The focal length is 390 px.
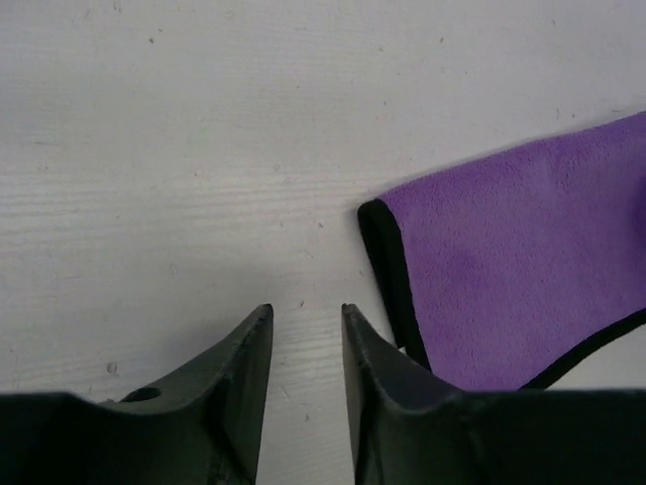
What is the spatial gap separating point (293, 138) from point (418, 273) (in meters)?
0.096

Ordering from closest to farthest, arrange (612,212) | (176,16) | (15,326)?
(15,326), (176,16), (612,212)

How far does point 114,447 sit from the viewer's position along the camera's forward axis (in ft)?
0.131

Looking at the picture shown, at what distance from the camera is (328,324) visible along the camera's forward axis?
19.9 centimetres

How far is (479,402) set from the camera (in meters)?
0.033

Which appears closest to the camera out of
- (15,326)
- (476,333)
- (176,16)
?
(15,326)

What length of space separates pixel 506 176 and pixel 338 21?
135mm

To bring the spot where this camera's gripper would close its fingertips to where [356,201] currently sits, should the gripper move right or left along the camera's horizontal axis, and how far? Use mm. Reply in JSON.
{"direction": "right", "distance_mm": 23}

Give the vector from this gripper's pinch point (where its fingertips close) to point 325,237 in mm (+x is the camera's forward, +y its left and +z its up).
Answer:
(53, -6, 28)

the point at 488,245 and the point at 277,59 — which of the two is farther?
the point at 488,245

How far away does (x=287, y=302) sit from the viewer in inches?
7.55

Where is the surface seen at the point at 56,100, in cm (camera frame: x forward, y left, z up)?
(16.0, 11.3, 6.0)

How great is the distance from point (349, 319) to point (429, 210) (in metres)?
0.118

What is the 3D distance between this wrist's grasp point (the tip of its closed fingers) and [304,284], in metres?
0.048

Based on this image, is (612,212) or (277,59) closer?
(277,59)

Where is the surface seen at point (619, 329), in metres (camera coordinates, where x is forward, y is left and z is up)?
(0.269, -0.200, -0.058)

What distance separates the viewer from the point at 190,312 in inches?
6.90

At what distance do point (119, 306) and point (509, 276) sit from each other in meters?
0.213

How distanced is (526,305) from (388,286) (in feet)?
0.334

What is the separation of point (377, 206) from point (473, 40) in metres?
0.134

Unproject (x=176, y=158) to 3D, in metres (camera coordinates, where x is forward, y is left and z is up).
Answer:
(0.176, 0.069, 0.039)

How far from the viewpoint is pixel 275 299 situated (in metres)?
0.190

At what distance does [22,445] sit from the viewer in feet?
0.101

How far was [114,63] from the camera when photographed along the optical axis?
0.555 feet

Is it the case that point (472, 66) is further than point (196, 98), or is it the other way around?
point (472, 66)

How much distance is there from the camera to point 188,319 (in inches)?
6.88

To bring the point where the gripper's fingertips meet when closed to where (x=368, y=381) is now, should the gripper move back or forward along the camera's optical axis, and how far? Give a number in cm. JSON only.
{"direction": "back", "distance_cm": 6.8}
